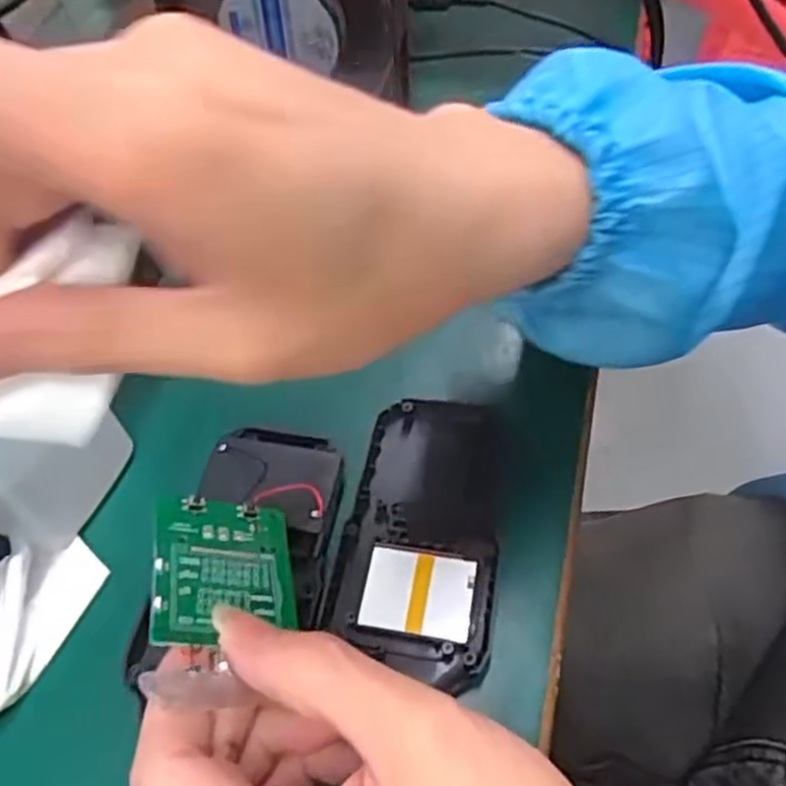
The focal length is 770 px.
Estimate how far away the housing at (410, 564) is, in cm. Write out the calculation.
Edge pixels: (447, 401), (421, 682)
True size ≈ 10.5 cm
Size in pixels = √((447 - 421)² + (682 - 401)²) = 282 px
Depth = focal length × true size / size in pixels = 770 × 10.5 / 282 = 28.7 cm
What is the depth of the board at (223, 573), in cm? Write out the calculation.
Edge pixels: (213, 501), (213, 647)
True size ≈ 4.5 cm
Size in pixels = 647 - 501 = 146 px
Depth = focal length × true size / size in pixels = 770 × 4.5 / 146 = 23.7 cm
